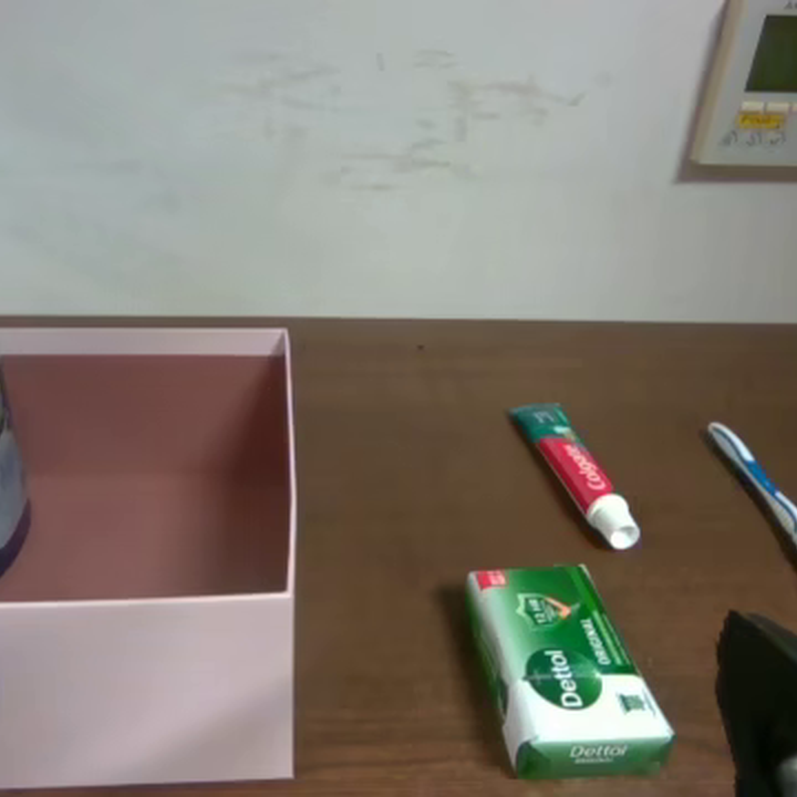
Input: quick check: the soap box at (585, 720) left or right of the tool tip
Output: right
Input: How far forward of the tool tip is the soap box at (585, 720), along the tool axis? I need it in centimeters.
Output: 11.1
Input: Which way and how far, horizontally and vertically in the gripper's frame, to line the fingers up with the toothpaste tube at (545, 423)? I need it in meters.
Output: 0.132 to the right and 0.136 down
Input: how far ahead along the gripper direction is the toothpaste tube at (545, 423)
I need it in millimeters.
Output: 339
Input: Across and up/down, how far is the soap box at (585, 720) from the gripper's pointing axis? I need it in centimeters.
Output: 8.8 to the right and 13.8 down
